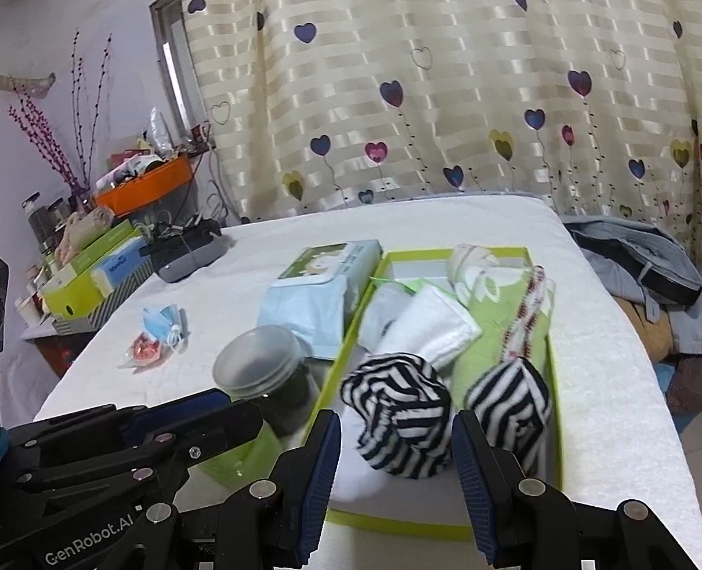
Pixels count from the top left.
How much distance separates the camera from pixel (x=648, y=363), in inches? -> 8.0 inches, roughly.
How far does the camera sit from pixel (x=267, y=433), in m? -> Maybe 0.216 metres.
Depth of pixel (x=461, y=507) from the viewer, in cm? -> Roughly 16.7 centimetres from the viewpoint.
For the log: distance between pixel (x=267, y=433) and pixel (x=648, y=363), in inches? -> Around 11.6 inches.
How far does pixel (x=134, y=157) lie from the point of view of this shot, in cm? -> It's roughly 81.1 centimetres from the lens.
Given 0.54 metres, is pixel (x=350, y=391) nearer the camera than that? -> Yes.
